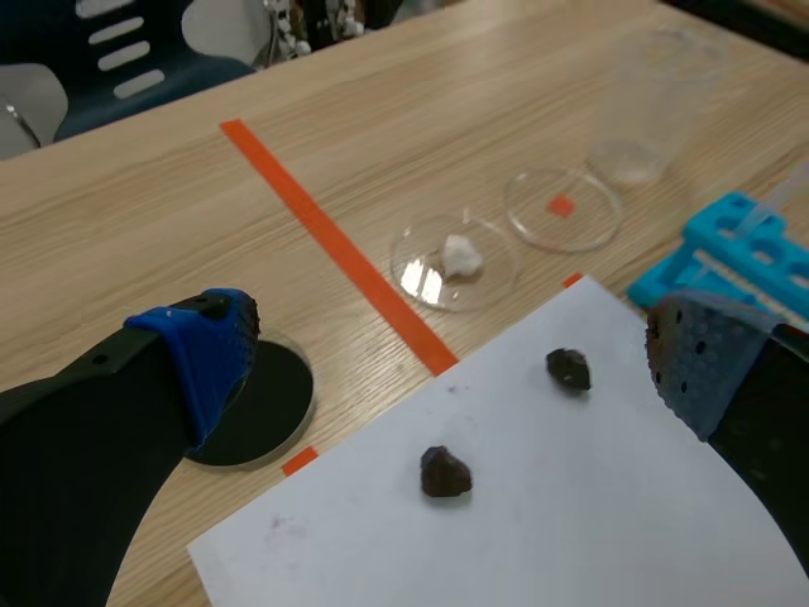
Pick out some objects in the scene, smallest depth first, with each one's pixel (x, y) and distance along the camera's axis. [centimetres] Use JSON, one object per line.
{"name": "dark brown rock", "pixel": [443, 474], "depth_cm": 24.9}
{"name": "white paper sheet", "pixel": [589, 491], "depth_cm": 26.2}
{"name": "blue test tube rack", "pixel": [765, 258], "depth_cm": 27.3}
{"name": "black round disc", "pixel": [274, 406], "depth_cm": 28.3}
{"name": "dark brown rock", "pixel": [569, 367], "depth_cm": 28.7}
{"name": "white rock", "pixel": [460, 257], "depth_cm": 34.2}
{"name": "clear plastic cup", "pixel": [652, 103], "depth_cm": 35.2}
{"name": "clear petri dish", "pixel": [415, 258], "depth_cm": 35.8}
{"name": "clear petri dish", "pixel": [551, 209], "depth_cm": 39.1}
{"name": "dark blue chair", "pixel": [49, 33], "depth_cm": 84.2}

